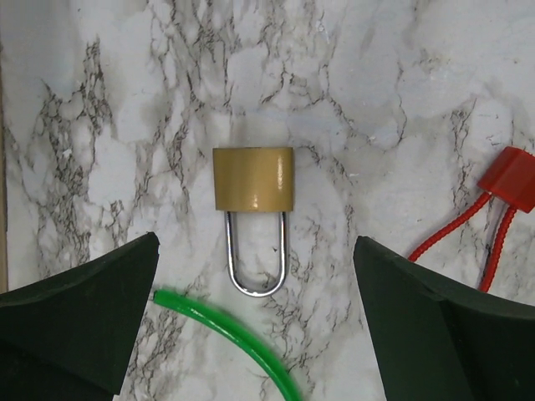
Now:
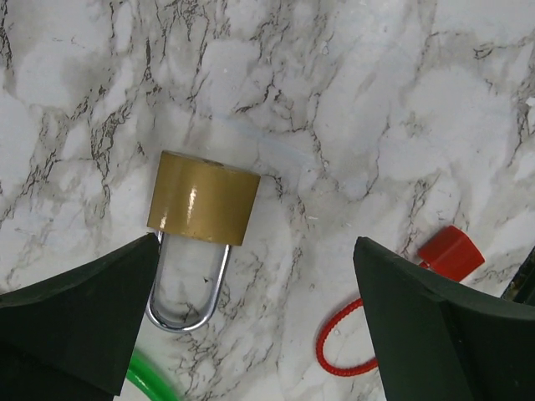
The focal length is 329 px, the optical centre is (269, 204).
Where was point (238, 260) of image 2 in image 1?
[297, 226]
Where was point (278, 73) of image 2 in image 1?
[287, 60]
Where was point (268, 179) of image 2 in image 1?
[303, 150]
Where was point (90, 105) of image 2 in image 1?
[162, 131]
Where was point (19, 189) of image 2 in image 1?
[132, 203]
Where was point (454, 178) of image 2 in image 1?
[495, 98]
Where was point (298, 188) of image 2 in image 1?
[331, 151]
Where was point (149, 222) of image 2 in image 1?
[217, 208]
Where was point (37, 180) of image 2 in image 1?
[141, 195]
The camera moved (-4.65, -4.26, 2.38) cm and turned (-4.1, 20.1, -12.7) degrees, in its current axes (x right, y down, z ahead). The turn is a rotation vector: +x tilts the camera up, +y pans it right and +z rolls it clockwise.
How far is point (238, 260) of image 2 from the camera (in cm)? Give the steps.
Match in image 1: (297, 226)
Lens distortion: small
Without the rotation = (297, 226) rotated by (4.1, -20.1, 12.7) degrees = (177, 195)
Shift in y = 195 - 260 = -65 px
Pixels from centre = 195 - 204 = -9 px
Depth = (focal length × move down - pixels from centre × move ahead) / shift = (329 × (-4.26) - (-9) × 2.38) / (-65) = (-1401.54 - (-21.42)) / (-65) = -1380.12 / (-65) = 21.2 cm
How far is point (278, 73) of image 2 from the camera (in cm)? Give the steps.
Match in image 1: (287, 60)
Lens distortion: small
Without the rotation = (287, 60) rotated by (4.1, -20.1, 12.7) degrees = (205, 22)
Shift in x = 205 - 278 = -73 px
Pixels from centre = 205 - 269 = -64 px
Depth = (focal length × move right - pixels from centre × move ahead) / shift = (329 × (-4.65) - (-64) × 2.38) / (-73) = (-1529.85 - (-152.32)) / (-73) = -1377.53 / (-73) = 18.9 cm
